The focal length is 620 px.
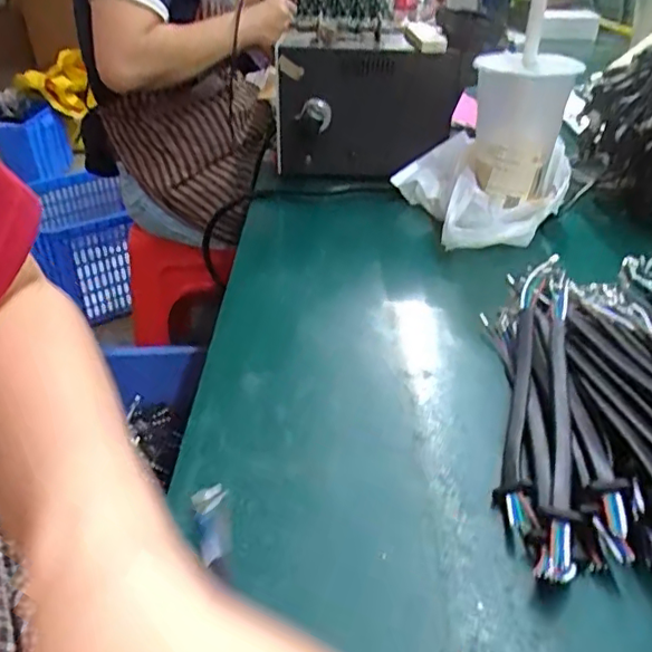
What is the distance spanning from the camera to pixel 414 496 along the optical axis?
321 mm

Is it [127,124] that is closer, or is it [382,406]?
[382,406]

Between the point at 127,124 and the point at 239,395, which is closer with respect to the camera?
the point at 239,395

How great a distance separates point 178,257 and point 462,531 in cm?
109.4

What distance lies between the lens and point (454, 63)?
1.893ft

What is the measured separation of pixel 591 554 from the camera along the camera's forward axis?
0.916ft

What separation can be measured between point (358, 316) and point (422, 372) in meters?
0.08

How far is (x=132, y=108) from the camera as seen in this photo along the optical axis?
1.01 metres

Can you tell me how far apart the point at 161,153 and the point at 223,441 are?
2.631 feet

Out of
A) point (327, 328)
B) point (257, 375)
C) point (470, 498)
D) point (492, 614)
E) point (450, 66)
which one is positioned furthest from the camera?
point (450, 66)

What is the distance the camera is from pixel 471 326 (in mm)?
441

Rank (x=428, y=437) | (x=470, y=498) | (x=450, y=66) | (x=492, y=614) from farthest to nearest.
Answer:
(x=450, y=66) → (x=428, y=437) → (x=470, y=498) → (x=492, y=614)

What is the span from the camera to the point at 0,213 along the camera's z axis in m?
0.26

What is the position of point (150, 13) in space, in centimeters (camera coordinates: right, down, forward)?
(-23.9, -42.5, 84.4)

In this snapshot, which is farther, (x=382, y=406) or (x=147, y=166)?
(x=147, y=166)

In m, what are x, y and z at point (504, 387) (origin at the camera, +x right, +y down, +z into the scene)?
(0.110, 0.038, 0.383)

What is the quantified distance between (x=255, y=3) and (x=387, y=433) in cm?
83.9

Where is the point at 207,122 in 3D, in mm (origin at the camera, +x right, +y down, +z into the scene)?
(-197, -338, 1028)

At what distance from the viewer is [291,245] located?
22.62 inches

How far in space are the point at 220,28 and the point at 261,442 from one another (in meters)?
0.76

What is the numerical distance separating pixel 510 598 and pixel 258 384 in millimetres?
189

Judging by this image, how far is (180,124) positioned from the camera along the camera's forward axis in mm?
1020

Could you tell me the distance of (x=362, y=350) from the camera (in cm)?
42.2
